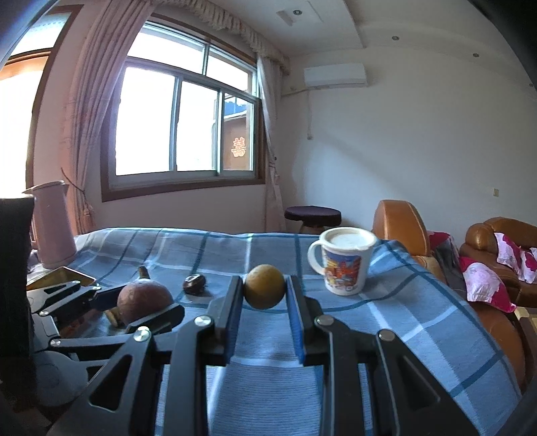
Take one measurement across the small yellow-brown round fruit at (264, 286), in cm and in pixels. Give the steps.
Actual size ≈ 2.7 cm
Edge pixels: (264, 264), (264, 309)
Size in the image = 309 − 264 = 45 px
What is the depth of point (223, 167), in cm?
198.7
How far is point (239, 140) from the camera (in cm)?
222.1
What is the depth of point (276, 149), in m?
2.460
